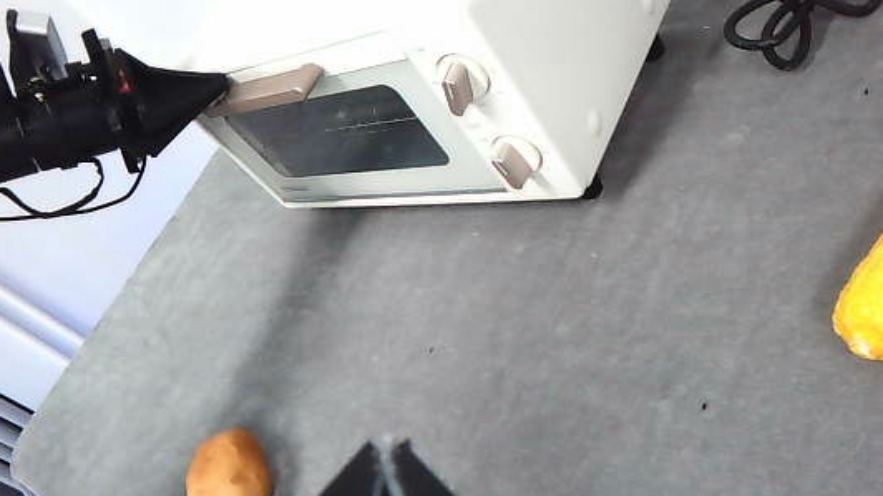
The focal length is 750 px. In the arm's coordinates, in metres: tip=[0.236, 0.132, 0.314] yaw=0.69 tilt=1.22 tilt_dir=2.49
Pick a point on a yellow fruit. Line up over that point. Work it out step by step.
Yellow fruit: at (870, 317)
Going straight down, the gripper lands: below the picture
Offset right in the picture ≈ 0.123 m
Offset up in the picture ≈ 0.181 m
Picture right, in the arm's axes = (cos(yaw), sin(yaw)) = (cos(0.69), sin(0.69)) = (0.771, 0.637)
Picture up, in the arm's axes = (-sin(yaw), cos(yaw)) = (-0.637, 0.771)
Move = offset right × picture right + offset up × picture up = 0.123 × (0.771, 0.637) + 0.181 × (-0.637, 0.771) = (-0.020, 0.218) m
Target = tip + move = (0.236, 0.132) + (-0.020, 0.218) = (0.216, 0.350) m
Distance to move = √((-0.020)² + 0.218²) = 0.219 m
Lined up to begin with (within 0.02 m)? 0.219 ≥ 0.02, so no
